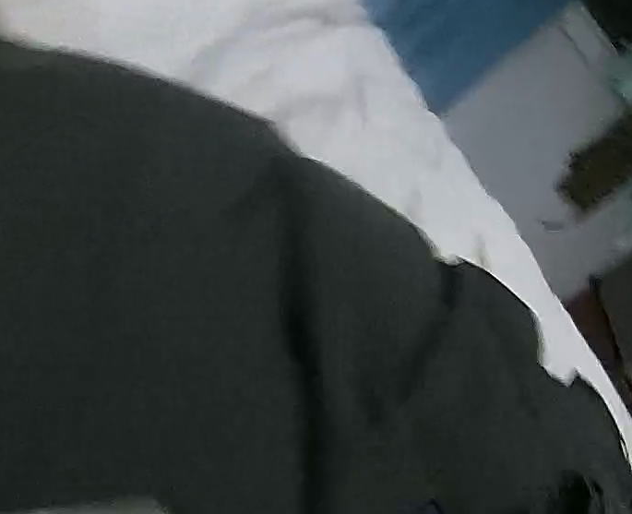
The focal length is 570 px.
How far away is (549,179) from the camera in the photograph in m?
2.224

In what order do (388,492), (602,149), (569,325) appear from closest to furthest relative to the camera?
1. (388,492)
2. (569,325)
3. (602,149)

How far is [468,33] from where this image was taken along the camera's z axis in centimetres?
191.1

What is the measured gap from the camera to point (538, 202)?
2.293 m

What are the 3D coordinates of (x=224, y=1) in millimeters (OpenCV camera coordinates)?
(-42, -140, 287)

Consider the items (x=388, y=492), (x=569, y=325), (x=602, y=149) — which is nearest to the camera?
(x=388, y=492)

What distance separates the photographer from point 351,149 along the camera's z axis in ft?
1.501

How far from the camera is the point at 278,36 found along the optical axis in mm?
349

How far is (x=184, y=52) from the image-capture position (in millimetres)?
246

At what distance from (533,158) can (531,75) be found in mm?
341

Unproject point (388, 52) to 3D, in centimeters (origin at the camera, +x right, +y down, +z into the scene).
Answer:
(10.7, -27.2, 72.7)

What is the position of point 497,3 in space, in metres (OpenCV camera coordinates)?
(0.686, -0.903, 1.828)

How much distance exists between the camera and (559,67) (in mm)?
1965

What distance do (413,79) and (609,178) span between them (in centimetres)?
91.1

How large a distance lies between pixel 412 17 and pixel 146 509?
6.684 feet

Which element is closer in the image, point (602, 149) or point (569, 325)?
point (569, 325)

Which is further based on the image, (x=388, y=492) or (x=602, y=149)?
(x=602, y=149)

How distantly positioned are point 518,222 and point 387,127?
1.975 m

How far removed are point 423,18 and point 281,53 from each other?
5.754 feet

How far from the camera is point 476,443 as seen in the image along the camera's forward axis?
0.675ft

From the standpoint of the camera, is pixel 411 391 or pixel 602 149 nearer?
pixel 411 391

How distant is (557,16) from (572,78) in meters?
0.261

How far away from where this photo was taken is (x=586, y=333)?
7.299ft
